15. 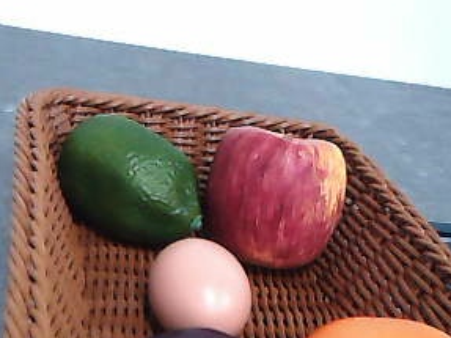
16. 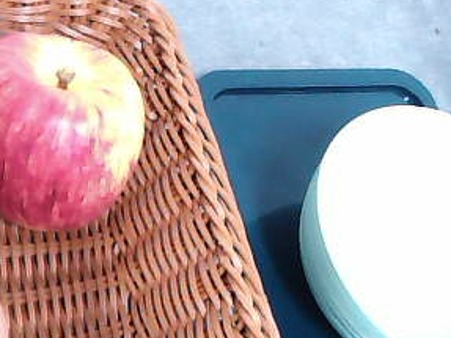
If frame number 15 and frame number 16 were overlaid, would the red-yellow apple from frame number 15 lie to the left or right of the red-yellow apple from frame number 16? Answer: right
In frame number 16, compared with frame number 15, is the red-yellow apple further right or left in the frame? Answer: left
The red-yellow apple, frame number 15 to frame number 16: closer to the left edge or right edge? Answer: left edge
